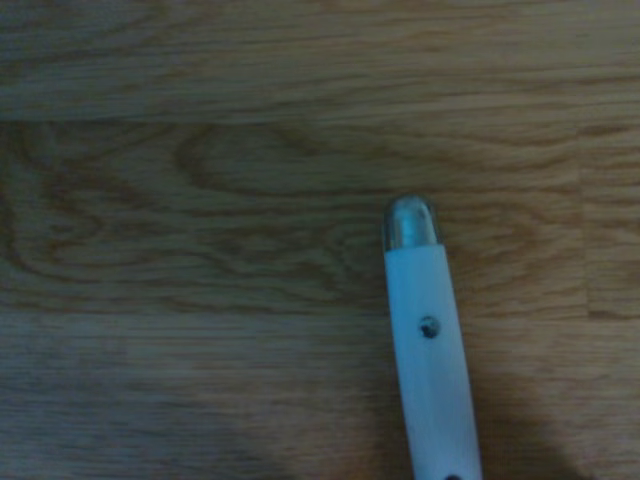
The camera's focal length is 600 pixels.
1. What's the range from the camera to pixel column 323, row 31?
approx. 17.1 centimetres
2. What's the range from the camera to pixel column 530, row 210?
approx. 16.2 centimetres
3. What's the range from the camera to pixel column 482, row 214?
approx. 16.2 centimetres
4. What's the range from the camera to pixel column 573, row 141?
approx. 16.6 centimetres
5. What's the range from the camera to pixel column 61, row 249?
approx. 16.0 centimetres
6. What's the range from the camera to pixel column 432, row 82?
approx. 16.9 centimetres
